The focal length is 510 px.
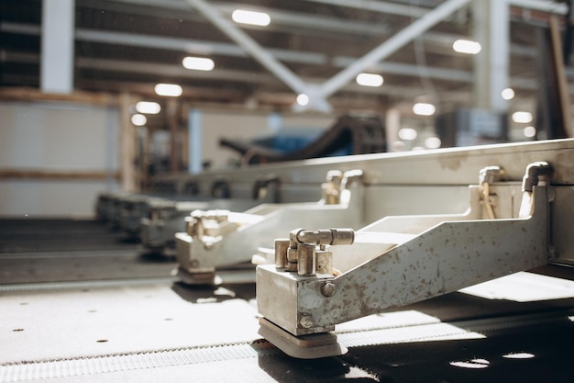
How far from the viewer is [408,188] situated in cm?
183

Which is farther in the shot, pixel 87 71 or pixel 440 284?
pixel 87 71

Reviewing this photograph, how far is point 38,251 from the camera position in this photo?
3.19 metres

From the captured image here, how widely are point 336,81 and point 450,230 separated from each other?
4.79 metres

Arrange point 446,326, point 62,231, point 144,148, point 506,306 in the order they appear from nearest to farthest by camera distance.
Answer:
point 446,326 < point 506,306 < point 62,231 < point 144,148

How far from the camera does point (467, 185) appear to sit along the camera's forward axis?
1.54 m

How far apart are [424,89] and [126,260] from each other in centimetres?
992

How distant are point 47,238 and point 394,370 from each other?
3746mm

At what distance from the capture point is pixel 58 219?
23.0ft

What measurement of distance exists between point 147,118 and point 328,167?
13826 millimetres

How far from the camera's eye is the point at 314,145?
13.5 feet

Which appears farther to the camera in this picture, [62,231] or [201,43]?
[201,43]

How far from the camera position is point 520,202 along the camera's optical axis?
1.29m

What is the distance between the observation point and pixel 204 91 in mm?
9711

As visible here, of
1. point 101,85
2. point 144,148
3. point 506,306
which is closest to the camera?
point 506,306

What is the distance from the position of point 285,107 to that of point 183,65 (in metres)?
2.56

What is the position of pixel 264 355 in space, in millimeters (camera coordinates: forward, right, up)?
(1127, -50, -365)

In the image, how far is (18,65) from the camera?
28.3ft

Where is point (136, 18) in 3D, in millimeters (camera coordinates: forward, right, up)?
(6453, -1920, 2195)

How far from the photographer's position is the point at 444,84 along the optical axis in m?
11.2

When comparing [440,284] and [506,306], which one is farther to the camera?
[506,306]

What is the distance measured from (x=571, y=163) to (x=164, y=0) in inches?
212

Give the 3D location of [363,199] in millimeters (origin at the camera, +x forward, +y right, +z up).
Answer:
(2059, 311, -34)
